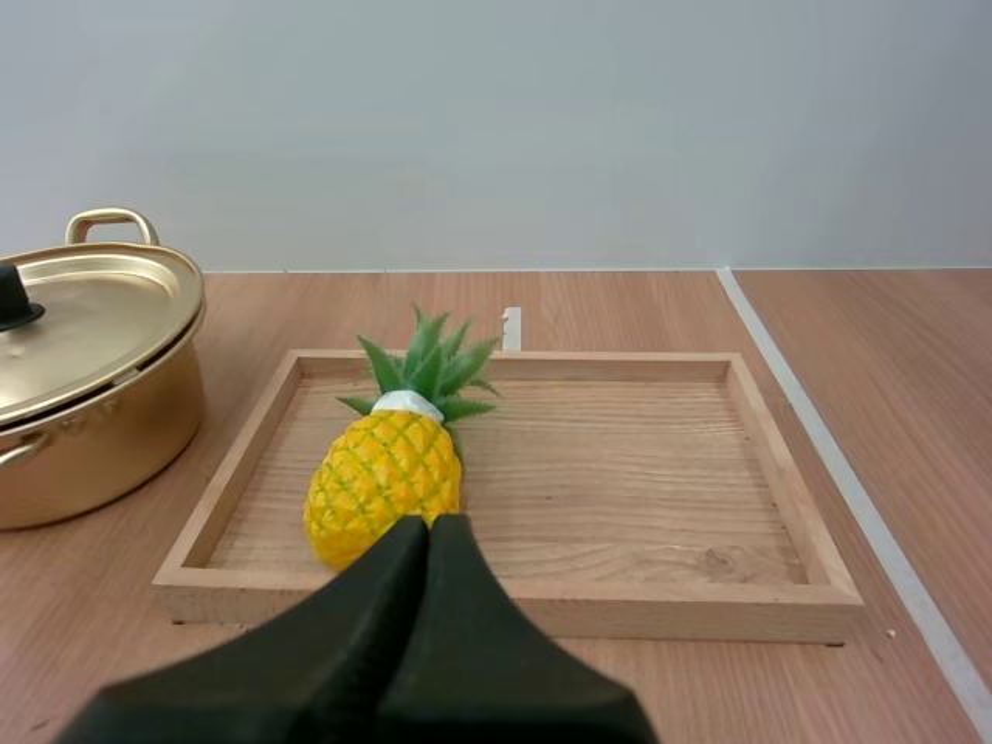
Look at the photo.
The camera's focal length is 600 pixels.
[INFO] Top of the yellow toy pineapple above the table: 6.6 cm.
